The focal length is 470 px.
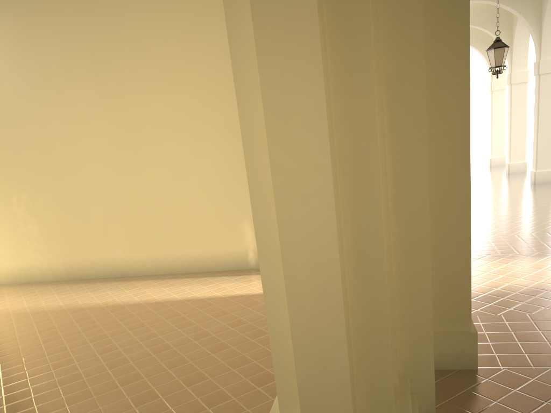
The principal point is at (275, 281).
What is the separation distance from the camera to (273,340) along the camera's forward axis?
135 inches

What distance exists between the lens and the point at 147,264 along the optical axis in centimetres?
1061

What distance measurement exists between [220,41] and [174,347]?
19.3 ft

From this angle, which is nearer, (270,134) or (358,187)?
(270,134)

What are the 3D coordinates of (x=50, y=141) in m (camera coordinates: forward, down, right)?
(10.21, -3.05, -4.87)

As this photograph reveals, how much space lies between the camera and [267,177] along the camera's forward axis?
10.1 ft

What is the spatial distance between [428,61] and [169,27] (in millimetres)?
6482

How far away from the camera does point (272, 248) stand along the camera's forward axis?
323 cm

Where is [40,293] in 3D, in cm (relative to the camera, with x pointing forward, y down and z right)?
(1034, 26, -515)

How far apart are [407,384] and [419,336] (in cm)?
42

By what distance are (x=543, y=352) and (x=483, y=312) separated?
4.20 feet

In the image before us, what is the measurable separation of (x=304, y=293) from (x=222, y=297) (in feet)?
18.5

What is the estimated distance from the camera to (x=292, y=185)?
2716 mm

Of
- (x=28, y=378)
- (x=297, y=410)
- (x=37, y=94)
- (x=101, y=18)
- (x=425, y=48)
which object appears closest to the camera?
(x=297, y=410)

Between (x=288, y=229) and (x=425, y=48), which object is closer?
(x=288, y=229)

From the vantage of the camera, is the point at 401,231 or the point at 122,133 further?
the point at 122,133

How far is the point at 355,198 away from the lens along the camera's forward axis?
300 centimetres

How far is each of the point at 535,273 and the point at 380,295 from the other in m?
5.64

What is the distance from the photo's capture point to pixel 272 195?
3.11 meters

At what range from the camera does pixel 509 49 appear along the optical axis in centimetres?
1872

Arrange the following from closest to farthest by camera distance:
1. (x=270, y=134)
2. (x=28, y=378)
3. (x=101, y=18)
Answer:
(x=270, y=134) < (x=28, y=378) < (x=101, y=18)

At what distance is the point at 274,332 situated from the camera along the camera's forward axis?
3419 millimetres

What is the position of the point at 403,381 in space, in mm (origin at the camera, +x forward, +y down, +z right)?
(3974, 838, 1082)
